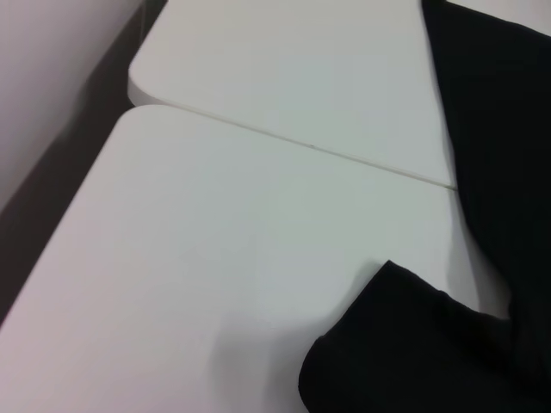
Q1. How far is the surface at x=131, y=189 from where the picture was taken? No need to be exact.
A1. ~0.29 metres

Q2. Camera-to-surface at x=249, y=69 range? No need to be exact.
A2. ~0.40 metres

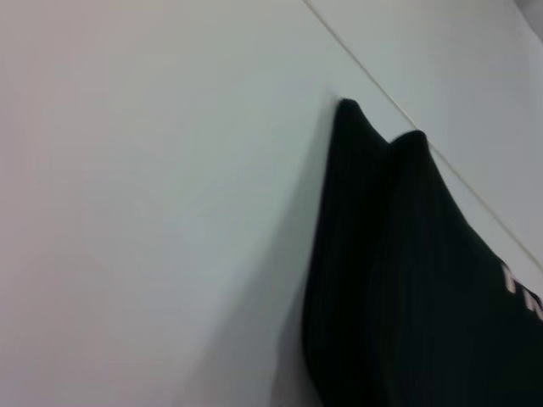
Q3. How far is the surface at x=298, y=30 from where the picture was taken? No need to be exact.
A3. ~0.32 metres

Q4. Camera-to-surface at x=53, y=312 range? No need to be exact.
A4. ~0.16 metres

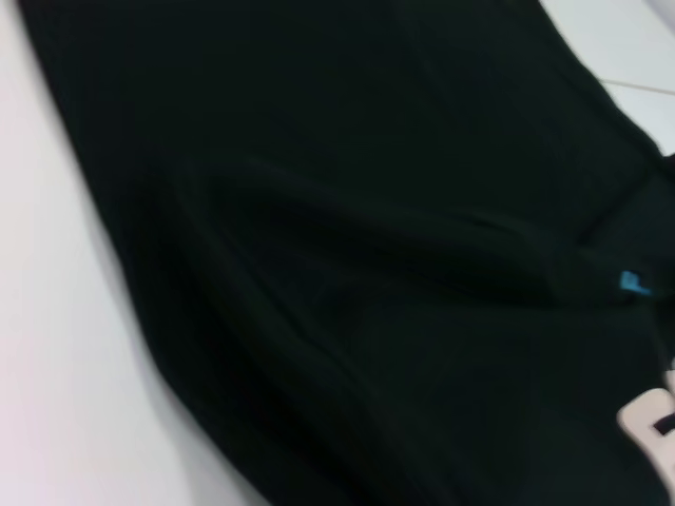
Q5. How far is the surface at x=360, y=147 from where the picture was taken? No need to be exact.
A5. ~0.36 metres

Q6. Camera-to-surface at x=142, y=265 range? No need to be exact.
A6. ~0.25 metres

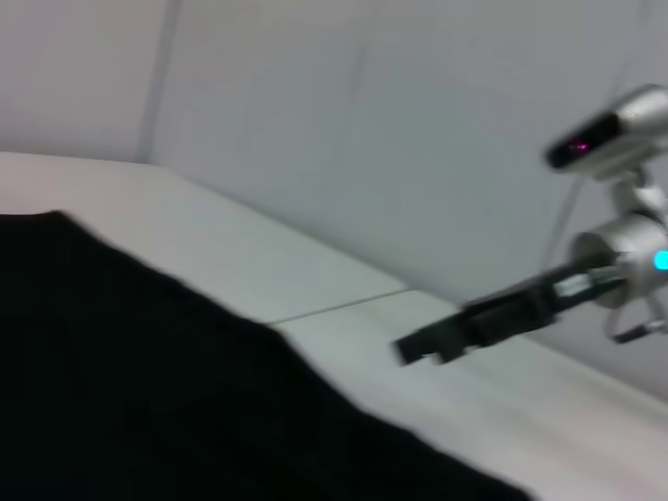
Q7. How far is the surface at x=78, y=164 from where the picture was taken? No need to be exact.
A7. ~1.03 metres

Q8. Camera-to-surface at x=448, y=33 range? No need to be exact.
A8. ~0.92 metres

